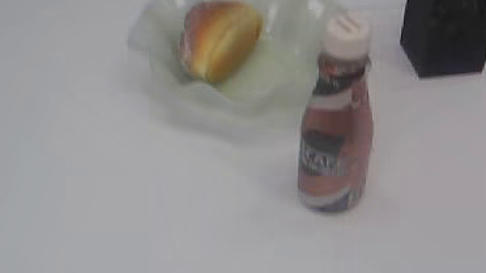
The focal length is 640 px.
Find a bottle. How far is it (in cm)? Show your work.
Pixel: (337, 127)
Edges: (305, 109), (372, 115)
Span in the image = √((372 − 305)² + (115 − 109)²) = 67 px
True span ≈ 4.7 cm
Distance = focal length × true span ÷ span in the image = 640 × 4.7 ÷ 67 = 44.9 cm
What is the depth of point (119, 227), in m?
0.482
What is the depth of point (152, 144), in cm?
54.5
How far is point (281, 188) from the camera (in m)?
0.522
